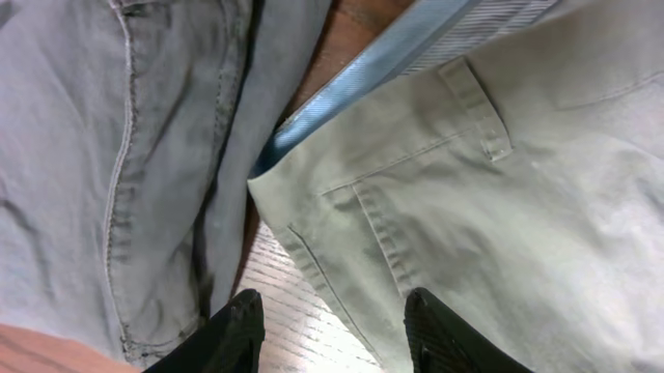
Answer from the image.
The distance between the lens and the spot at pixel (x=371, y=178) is 17.1 centimeters.
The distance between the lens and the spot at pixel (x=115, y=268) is 13.8 centimeters.
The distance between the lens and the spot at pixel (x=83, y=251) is 14.0 centimeters.
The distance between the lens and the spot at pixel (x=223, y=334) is 6.6 centimeters.
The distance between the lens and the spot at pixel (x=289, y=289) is 19.2 centimeters.
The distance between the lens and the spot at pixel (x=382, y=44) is 15.4 centimeters.
